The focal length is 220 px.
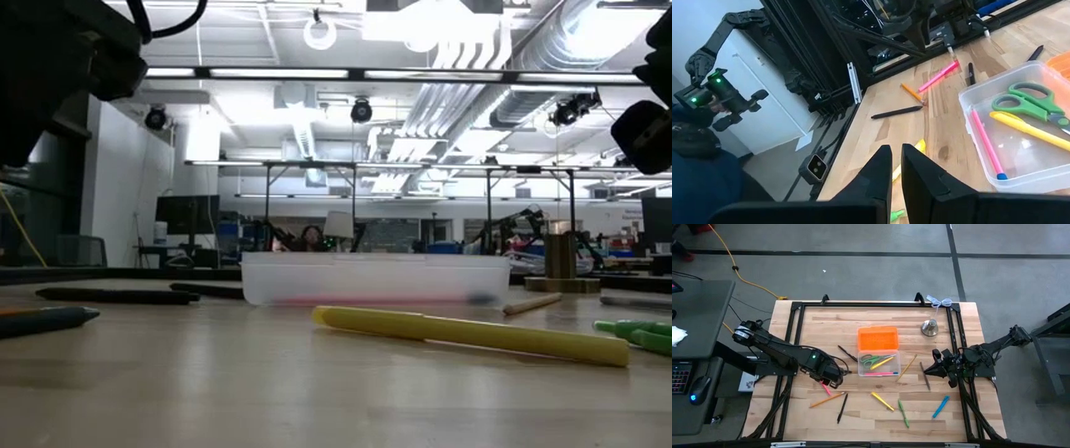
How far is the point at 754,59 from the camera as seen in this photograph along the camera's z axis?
303.9cm

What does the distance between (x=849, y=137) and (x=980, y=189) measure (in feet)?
1.176

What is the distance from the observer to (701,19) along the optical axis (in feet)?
9.255

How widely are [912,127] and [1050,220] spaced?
16.71 inches

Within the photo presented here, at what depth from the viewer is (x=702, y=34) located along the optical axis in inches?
113.99

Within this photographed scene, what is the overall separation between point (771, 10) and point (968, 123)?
3.060m

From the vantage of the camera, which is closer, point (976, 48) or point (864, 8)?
point (976, 48)

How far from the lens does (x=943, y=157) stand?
34.1 centimetres

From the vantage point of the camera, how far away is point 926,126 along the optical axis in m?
0.428

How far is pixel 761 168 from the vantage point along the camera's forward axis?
3.283 metres

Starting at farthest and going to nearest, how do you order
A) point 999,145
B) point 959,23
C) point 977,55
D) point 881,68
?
1. point 881,68
2. point 959,23
3. point 977,55
4. point 999,145

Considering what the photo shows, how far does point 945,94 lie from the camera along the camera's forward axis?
0.489 m

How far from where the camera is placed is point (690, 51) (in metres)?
2.996

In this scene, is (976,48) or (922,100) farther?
(976,48)

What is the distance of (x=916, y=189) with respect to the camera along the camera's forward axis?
0.239 feet

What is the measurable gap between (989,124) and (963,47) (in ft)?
1.286

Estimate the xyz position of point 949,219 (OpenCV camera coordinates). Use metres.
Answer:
(0.018, 0.024, 0.049)

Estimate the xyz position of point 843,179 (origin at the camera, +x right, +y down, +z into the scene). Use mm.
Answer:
(-54, 132, 429)

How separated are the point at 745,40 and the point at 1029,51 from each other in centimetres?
335.2

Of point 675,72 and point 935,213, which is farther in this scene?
point 675,72

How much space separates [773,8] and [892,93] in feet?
8.932

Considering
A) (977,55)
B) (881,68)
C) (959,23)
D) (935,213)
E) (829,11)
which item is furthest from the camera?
(881,68)

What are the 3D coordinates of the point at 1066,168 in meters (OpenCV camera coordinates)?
(0.181, 0.053, 0.199)
